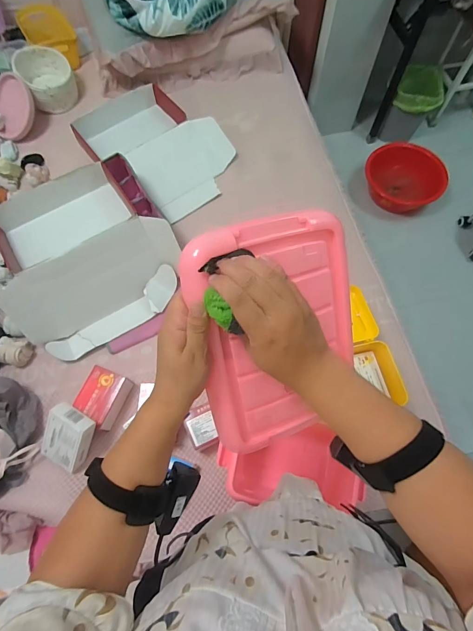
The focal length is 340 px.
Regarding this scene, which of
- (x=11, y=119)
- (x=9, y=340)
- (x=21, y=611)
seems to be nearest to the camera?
(x=21, y=611)

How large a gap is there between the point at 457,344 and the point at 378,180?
35.86 inches

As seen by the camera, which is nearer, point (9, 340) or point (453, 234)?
point (9, 340)

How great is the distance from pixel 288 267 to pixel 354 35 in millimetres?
1725

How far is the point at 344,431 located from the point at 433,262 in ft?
5.794

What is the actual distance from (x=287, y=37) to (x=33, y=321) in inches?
65.86

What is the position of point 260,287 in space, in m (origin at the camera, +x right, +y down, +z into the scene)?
(0.021, -0.024, 0.298)

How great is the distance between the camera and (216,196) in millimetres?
1167

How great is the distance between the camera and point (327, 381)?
31.4 cm

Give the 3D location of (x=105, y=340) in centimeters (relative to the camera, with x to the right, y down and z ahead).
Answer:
(-37.1, 7.4, 96.2)

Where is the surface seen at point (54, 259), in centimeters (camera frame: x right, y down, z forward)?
(-45.5, -13.8, 85.7)

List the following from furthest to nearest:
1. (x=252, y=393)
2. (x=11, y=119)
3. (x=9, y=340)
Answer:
(x=11, y=119)
(x=9, y=340)
(x=252, y=393)

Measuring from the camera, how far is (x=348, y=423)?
309mm

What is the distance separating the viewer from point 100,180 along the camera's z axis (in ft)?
3.456

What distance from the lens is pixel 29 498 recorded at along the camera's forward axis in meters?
0.763

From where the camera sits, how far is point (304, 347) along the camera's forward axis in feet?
1.018

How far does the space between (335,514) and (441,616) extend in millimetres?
228

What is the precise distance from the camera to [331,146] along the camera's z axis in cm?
201.0

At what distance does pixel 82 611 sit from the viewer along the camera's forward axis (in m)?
0.258

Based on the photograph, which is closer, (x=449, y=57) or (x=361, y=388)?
(x=361, y=388)

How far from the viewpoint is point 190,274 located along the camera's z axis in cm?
32.4

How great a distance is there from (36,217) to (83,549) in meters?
0.977

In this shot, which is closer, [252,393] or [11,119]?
[252,393]
